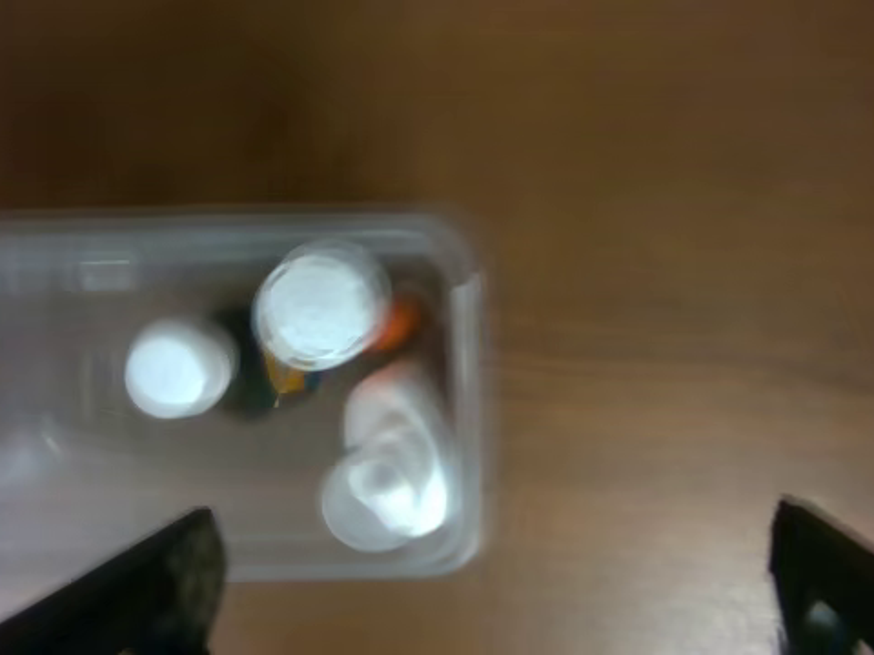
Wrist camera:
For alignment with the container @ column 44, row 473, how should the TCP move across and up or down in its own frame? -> left 9.6 in / down 5.6 in
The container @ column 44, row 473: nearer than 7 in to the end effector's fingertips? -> no
